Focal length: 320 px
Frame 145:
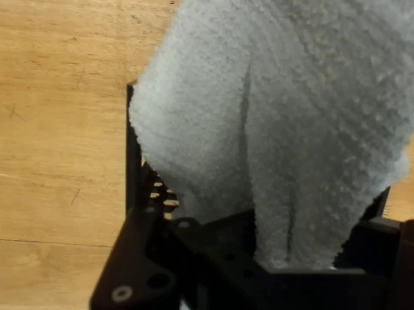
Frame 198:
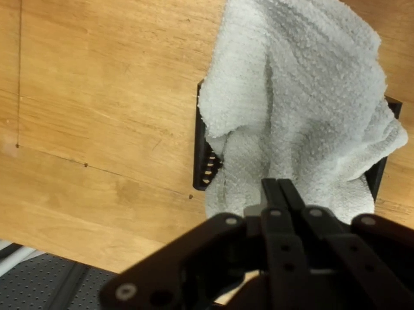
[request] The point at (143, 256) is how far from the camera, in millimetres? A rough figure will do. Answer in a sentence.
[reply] Looking through the camera, the point at (143, 256) is about 431 millimetres away.
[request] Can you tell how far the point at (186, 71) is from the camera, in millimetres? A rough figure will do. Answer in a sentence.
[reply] In this image, the depth of the point at (186, 71) is roughly 341 millimetres.
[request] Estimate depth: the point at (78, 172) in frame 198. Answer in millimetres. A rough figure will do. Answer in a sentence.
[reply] The estimated depth of the point at (78, 172) in frame 198 from the camera is 400 millimetres.
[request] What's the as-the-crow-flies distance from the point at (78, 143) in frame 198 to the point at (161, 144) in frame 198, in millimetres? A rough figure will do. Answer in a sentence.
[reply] The actual distance between the point at (78, 143) in frame 198 and the point at (161, 144) in frame 198 is close to 101 millimetres.
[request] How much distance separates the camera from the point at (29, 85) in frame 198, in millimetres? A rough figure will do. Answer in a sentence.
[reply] In camera coordinates, the point at (29, 85) in frame 198 has a depth of 369 millimetres.
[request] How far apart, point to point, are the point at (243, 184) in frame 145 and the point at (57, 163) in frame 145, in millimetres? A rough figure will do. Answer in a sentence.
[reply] A string stretched from the point at (243, 184) in frame 145 to the point at (57, 163) in frame 145 would measure 218 millimetres.
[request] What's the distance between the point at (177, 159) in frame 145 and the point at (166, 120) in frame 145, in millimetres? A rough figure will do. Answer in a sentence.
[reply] In the real scene, the point at (177, 159) in frame 145 and the point at (166, 120) in frame 145 are separated by 18 millimetres, point to point.
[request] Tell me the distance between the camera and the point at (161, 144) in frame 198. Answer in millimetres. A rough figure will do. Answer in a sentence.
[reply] The camera sees the point at (161, 144) in frame 198 at a depth of 373 millimetres.
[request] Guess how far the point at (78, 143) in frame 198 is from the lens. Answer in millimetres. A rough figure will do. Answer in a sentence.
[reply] Relative to the camera, the point at (78, 143) in frame 198 sits at a depth of 386 millimetres.
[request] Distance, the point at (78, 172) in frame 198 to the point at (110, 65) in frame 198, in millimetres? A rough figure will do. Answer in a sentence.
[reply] Taking depth into account, the point at (78, 172) in frame 198 and the point at (110, 65) in frame 198 are 141 millimetres apart.
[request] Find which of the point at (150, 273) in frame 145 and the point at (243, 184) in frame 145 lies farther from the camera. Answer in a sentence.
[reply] Out of the point at (150, 273) in frame 145 and the point at (243, 184) in frame 145, the one further from the camera is the point at (243, 184) in frame 145.
